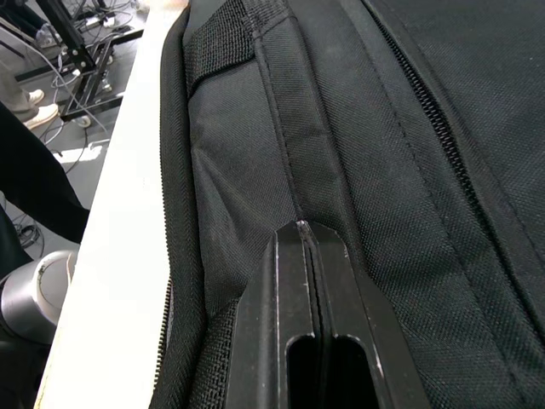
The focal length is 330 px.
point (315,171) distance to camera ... 0.103 m.
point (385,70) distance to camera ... 0.116 m.
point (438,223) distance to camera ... 0.088 m.
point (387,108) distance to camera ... 0.108 m.
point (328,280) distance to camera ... 0.068 m.
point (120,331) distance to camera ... 0.167 m.
